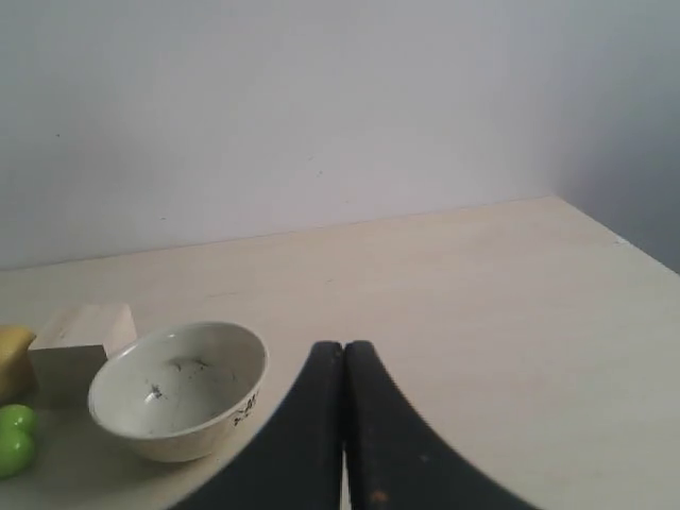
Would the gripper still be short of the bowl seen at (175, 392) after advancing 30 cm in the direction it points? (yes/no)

no

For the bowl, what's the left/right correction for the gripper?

left: 12.9 cm

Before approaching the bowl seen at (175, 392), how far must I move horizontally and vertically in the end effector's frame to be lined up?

left: 12.9 cm, down: 19.3 cm

